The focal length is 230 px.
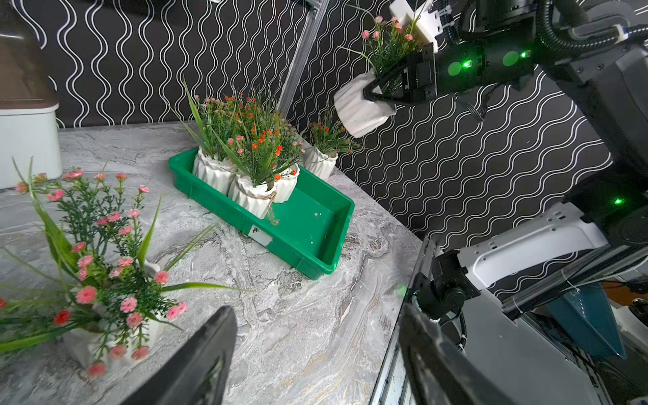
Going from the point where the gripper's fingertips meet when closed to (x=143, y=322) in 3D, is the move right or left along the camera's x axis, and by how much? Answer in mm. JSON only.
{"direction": "left", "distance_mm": 147}

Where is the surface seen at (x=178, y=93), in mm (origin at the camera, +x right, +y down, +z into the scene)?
(-385, -251, 619)

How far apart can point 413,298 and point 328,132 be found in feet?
1.52

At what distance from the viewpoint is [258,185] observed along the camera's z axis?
445 millimetres

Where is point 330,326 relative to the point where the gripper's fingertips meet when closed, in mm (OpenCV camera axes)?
(20, 176, 310)

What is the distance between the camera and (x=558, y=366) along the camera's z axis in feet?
2.02

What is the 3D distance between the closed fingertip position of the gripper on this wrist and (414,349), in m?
0.04

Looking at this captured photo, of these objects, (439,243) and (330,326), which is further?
(439,243)

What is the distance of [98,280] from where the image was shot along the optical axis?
21.0cm

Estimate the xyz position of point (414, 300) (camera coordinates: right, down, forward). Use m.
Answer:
(0.222, 0.236, 0.524)

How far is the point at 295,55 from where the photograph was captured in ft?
2.89

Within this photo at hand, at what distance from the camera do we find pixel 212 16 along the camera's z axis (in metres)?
0.57

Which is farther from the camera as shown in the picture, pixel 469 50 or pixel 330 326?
pixel 330 326

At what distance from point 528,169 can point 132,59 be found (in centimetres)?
99.0

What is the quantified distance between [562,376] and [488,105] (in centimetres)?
69.6

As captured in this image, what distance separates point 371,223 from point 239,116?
462mm

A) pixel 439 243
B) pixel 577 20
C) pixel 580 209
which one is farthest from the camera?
pixel 439 243

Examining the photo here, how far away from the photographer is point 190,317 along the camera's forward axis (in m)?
0.32

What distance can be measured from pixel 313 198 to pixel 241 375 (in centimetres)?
41.6

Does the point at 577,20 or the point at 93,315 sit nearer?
the point at 93,315

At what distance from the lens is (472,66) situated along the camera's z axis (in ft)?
0.96

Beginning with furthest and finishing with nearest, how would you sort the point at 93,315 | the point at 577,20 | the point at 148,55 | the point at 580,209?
the point at 148,55, the point at 580,209, the point at 577,20, the point at 93,315

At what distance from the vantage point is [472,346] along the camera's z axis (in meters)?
0.52

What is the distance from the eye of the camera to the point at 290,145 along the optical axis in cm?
47.6

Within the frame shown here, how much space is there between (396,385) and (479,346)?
0.939ft

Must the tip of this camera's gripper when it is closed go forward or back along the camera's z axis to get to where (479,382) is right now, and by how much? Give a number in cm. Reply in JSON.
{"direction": "back", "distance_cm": 3.7}

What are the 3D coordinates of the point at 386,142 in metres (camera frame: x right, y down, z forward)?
(0.235, -0.159, 0.786)
